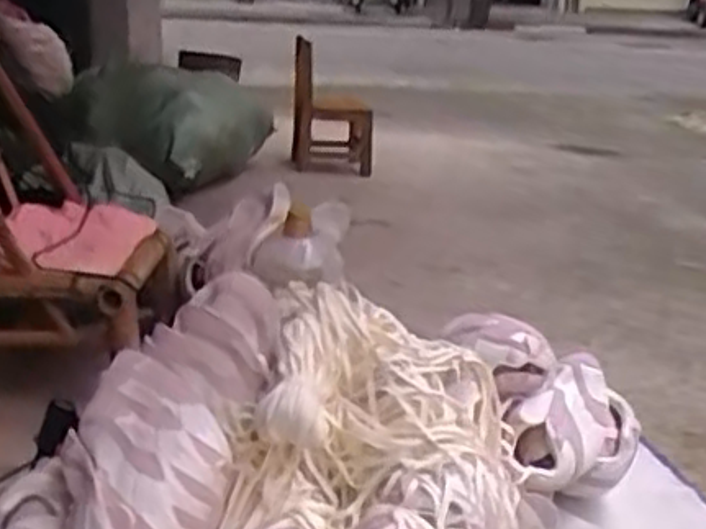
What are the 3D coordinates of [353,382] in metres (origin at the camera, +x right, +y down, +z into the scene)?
(0.000, 0.145, 1.205)

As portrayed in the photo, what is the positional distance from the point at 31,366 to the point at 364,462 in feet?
2.204

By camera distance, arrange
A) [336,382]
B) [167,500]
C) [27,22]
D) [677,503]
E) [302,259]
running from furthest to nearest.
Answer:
[27,22] > [302,259] > [677,503] > [336,382] > [167,500]

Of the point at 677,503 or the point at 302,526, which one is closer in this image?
the point at 302,526

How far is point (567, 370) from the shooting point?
1.392 meters

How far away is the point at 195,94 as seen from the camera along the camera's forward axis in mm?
2837

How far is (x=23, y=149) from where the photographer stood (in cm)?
179.5

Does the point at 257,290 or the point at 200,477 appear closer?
the point at 200,477

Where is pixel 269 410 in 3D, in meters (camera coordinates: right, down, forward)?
(-0.095, 0.166, 1.121)

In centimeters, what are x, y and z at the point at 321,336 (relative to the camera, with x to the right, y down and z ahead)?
(-3.8, 8.9, 121.3)

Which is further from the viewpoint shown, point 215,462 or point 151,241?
point 151,241

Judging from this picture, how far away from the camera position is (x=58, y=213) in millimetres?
1764

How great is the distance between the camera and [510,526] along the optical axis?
1172mm

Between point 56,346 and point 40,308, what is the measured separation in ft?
0.214

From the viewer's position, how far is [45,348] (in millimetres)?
1567

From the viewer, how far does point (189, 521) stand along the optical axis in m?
1.092

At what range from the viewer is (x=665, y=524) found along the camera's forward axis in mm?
1440

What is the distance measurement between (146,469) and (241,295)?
0.232m

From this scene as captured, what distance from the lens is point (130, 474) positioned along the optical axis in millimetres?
1082

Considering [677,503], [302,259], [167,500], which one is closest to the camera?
[167,500]

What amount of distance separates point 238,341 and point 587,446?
525 millimetres

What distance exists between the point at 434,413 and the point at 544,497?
0.253 m

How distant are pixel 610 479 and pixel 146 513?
25.78 inches
